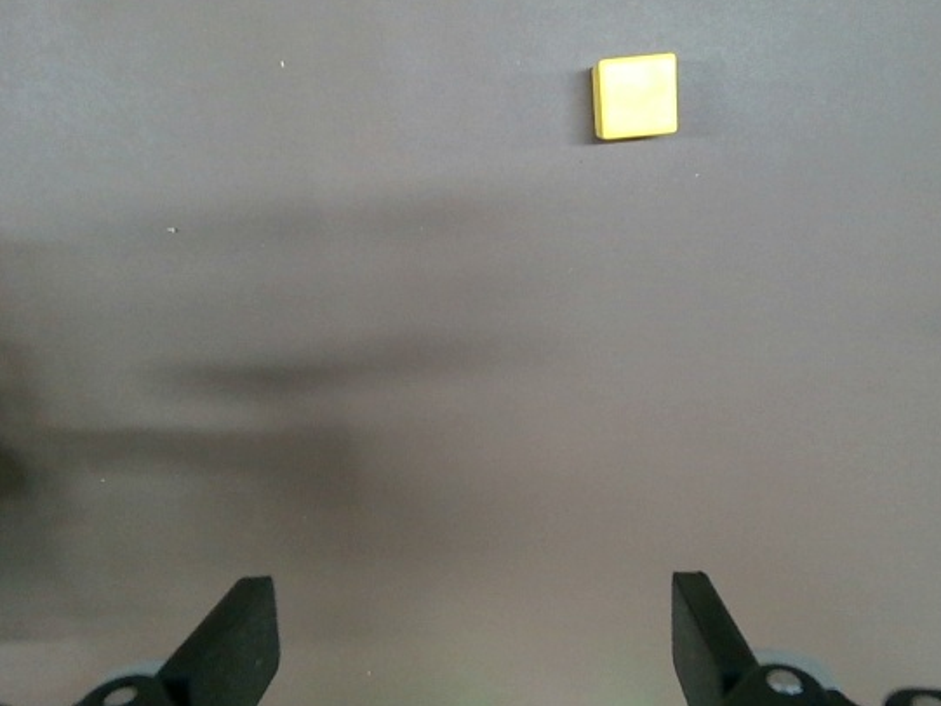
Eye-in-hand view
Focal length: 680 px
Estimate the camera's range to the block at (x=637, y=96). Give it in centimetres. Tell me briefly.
The block at (x=637, y=96) sits 44.9 cm from the camera.

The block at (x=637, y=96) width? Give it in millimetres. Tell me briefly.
In reality, the block at (x=637, y=96) is 57 mm wide.

